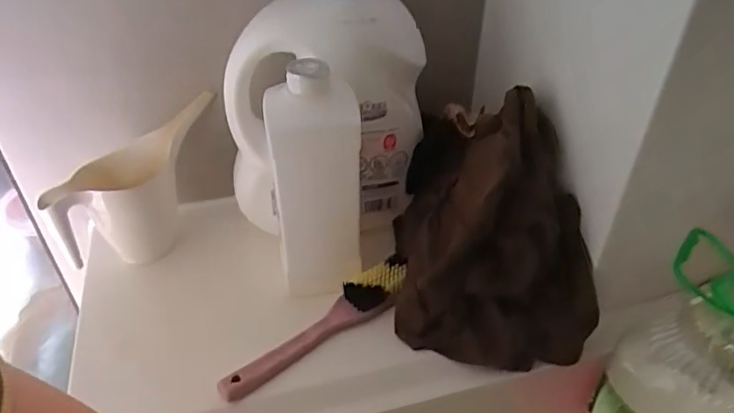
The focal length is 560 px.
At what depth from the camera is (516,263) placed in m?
0.50

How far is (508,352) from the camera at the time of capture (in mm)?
510

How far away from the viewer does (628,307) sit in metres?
0.53

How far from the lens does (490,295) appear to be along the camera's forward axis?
1.656ft

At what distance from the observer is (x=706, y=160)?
43.0cm

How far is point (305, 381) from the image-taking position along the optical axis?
49.0 centimetres

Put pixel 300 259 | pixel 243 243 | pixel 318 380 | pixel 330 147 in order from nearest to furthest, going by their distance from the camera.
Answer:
pixel 330 147, pixel 318 380, pixel 300 259, pixel 243 243

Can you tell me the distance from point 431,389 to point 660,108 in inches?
11.72

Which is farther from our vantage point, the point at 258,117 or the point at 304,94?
the point at 258,117

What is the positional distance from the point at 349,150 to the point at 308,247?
138 millimetres

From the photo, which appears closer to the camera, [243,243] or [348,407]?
[348,407]

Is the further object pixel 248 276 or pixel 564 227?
pixel 248 276

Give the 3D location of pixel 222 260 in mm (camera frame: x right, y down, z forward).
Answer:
(-158, 59, 609)

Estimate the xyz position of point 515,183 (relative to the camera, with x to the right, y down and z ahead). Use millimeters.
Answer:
(128, -20, 479)

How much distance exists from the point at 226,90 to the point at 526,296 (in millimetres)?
334

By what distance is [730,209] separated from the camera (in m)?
0.48

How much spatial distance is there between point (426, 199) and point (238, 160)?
205mm

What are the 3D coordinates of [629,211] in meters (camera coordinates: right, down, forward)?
(0.219, 0.004, 0.463)

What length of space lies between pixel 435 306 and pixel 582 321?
136mm

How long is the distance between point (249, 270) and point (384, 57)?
0.27 m

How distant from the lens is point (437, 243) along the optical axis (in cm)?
51.1

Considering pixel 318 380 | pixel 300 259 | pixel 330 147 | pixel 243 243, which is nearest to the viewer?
pixel 330 147

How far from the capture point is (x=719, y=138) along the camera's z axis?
418 mm
